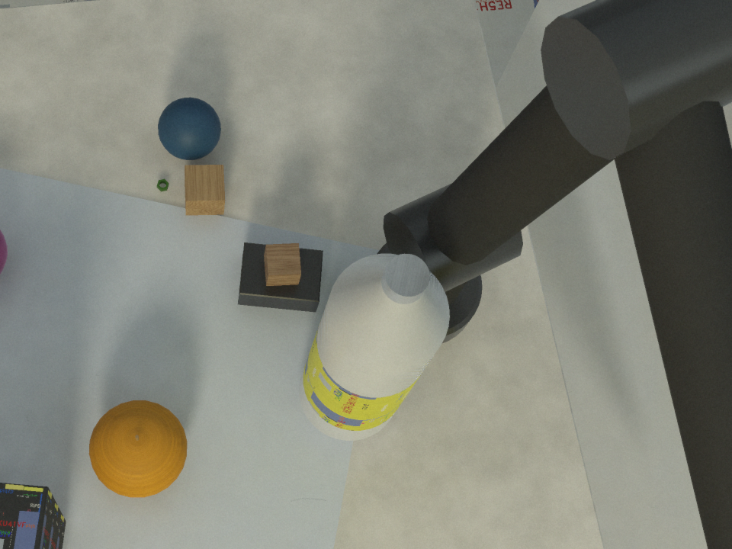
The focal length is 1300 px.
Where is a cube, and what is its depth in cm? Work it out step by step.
Location: (282, 264)
Endpoints: (281, 244), (283, 284)
Apparent size = √((283 − 281)² + (284 − 244)²) = 40 px
True size ≈ 3.5 cm
Depth = focal length × true size ÷ apparent size = 1300 × 3.5 ÷ 40 = 113.8 cm
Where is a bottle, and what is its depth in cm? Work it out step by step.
Location: (372, 344)
Endpoints: (319, 327), (426, 365)
Apparent size = √((426 − 319)² + (365 − 327)²) = 114 px
True size ≈ 8.6 cm
Depth = focal length × true size ÷ apparent size = 1300 × 8.6 ÷ 114 = 98.1 cm
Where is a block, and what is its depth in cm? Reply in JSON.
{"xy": [280, 293], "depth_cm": 113.4}
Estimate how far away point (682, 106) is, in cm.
64.7
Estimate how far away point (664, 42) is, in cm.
63.4
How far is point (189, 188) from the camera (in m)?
1.15
